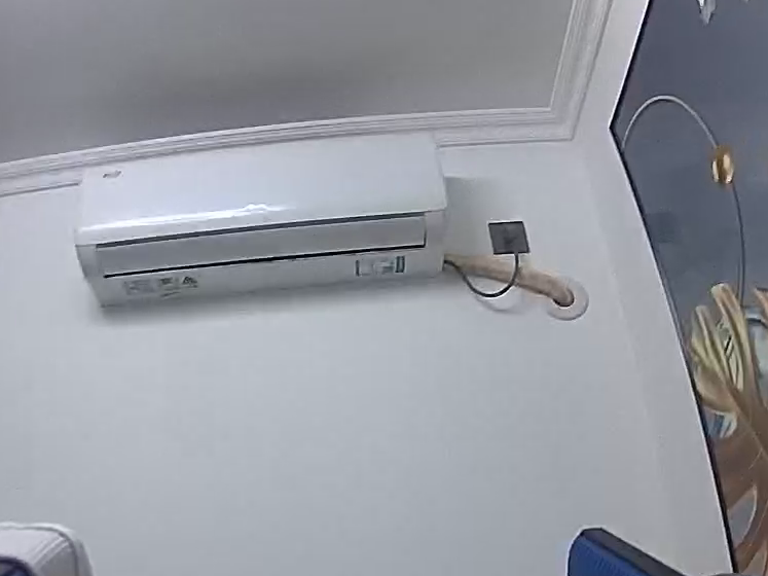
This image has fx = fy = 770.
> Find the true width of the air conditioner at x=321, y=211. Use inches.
About 12.3 in across.
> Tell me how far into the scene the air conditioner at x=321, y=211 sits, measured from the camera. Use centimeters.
It's about 155.3 cm away.
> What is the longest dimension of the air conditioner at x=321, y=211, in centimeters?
Around 78.6 cm, longest side.
